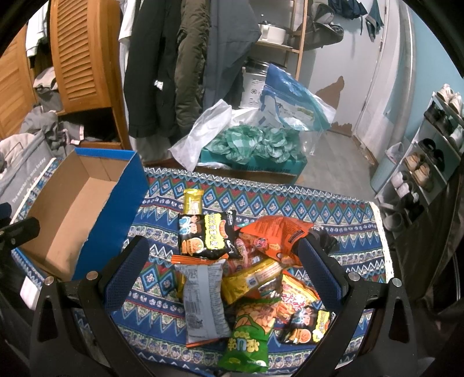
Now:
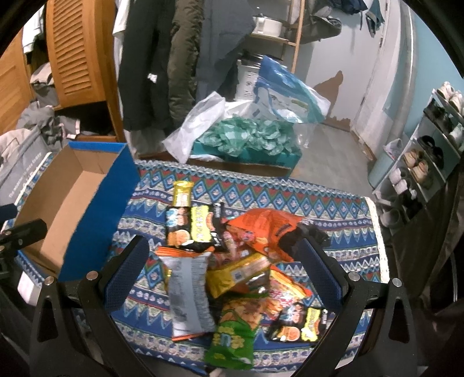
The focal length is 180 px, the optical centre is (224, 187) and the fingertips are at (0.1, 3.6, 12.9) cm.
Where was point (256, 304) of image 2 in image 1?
[269, 308]
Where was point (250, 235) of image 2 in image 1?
[262, 242]
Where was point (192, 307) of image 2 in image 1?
[208, 313]
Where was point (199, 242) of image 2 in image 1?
[212, 250]
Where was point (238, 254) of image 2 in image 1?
[250, 261]
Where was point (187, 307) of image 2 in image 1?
[203, 314]
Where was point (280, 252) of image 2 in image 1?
[293, 257]
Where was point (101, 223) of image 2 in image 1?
[111, 231]
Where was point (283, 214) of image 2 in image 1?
[295, 220]
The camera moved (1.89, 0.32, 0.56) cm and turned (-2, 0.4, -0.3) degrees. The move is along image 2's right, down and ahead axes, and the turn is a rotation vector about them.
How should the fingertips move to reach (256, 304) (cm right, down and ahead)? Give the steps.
In image 1: (269, 308)
Lens distortion: too large to triangulate
Depth by eye ≈ 21.8 cm
Right of the camera ≈ 4.7 cm
Down from the camera ≈ 16.9 cm
From the fingertips = (right, down, depth) - fingertips = (4.7, 16.9, 21.8) - (0.1, 3.6, 12.9) = (4.6, 13.3, 8.9) cm
If I closed now, would that point be between the fingertips? no
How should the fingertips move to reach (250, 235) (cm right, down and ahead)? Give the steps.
In image 1: (262, 242)
Lens distortion: too large to triangulate
Depth by eye ≈ 26.9 cm
Right of the camera ≈ 4.0 cm
Down from the camera ≈ 7.5 cm
From the fingertips = (right, down, depth) - fingertips = (4.0, 7.5, 26.9) - (0.1, 3.6, 12.9) = (3.9, 3.9, 14.0) cm
If I closed now, would that point be between the fingertips? no
